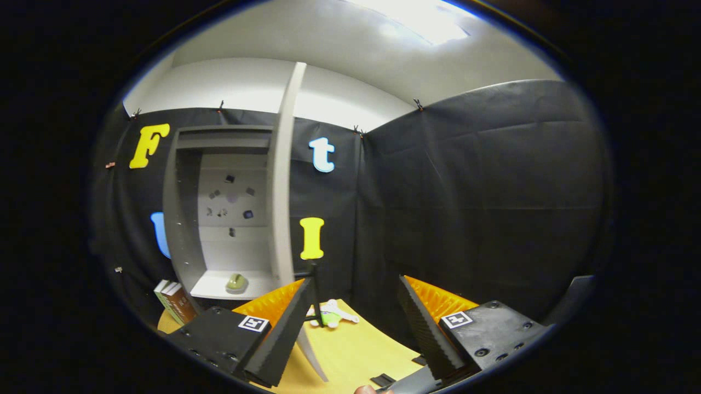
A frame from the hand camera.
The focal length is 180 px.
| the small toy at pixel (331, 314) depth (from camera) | 0.693 m |
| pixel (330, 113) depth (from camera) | 1.247 m |
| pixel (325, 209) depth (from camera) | 1.204 m |
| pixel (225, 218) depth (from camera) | 0.648 m |
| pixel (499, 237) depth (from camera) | 0.492 m |
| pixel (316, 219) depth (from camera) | 1.168 m |
